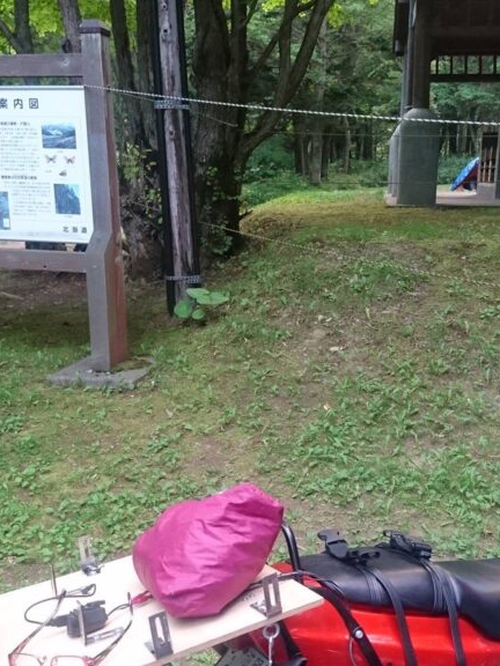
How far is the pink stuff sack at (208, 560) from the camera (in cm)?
164.6
